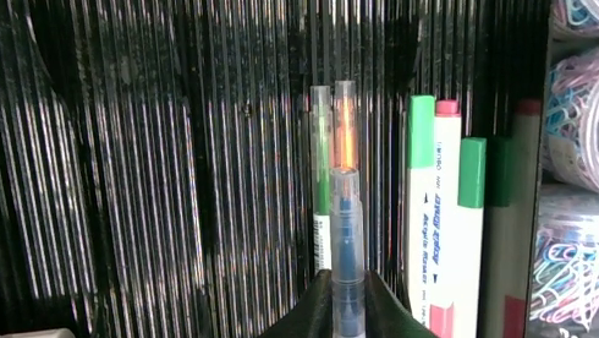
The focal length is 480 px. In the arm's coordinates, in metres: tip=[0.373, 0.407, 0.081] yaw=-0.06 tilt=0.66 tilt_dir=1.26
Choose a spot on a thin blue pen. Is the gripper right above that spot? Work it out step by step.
Thin blue pen: at (346, 239)
Going straight down, the gripper lands at: (324, 219)
Gap right in the picture ≈ -0.003 m
Gap up in the picture ≈ 0.013 m (measured in the arm's xy plane; from this camera angle, the point appears below the landing spot)
Picture right, in the arm's axes = (cos(yaw), sin(yaw)) = (cos(-0.06), sin(-0.06)) = (0.998, -0.060)
Picture up, in the arm's axes = (-sin(yaw), cos(yaw)) = (0.060, 0.998)
Move = gap right * picture right + gap up * picture up = -0.003 * (0.998, -0.060) + 0.013 * (0.060, 0.998) = (-0.002, 0.013) m
Goal = tip + move = (0.373, 0.407) + (-0.002, 0.013) = (0.371, 0.420) m
Length of the move = sqrt((-0.002)^2 + 0.013^2) = 0.013 m
Lined up (within 0.02 m)? 0.013 < 0.02, so yes
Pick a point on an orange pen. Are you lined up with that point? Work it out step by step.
Orange pen: at (345, 134)
Going straight down, the gripper lands at: (324, 219)
Gap right in the picture ≈ 0.009 m
Gap up in the picture ≈ 0.035 m
Picture right, in the arm's axes = (cos(yaw), sin(yaw)) = (cos(-0.06), sin(-0.06)) = (0.998, -0.060)
Picture up, in the arm's axes = (-sin(yaw), cos(yaw)) = (0.060, 0.998)
Move = gap right * picture right + gap up * picture up = 0.009 * (0.998, -0.060) + 0.035 * (0.060, 0.998) = (0.011, 0.034) m
Goal = tip + move = (0.373, 0.407) + (0.011, 0.034) = (0.384, 0.441) m
Length of the move = sqrt(0.011^2 + 0.034^2) = 0.036 m
Lined up (within 0.02 m)? 0.036 >= 0.02, so no
